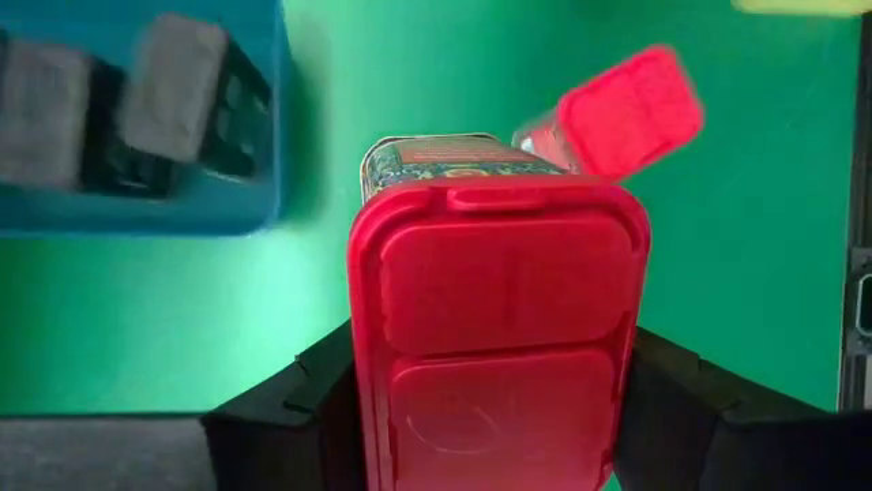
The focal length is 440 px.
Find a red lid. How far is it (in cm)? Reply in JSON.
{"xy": [497, 259], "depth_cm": 6.7}
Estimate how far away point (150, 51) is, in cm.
17.3
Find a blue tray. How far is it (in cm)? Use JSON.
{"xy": [215, 206], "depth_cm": 25.9}
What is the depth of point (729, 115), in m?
0.302
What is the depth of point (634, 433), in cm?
7.9
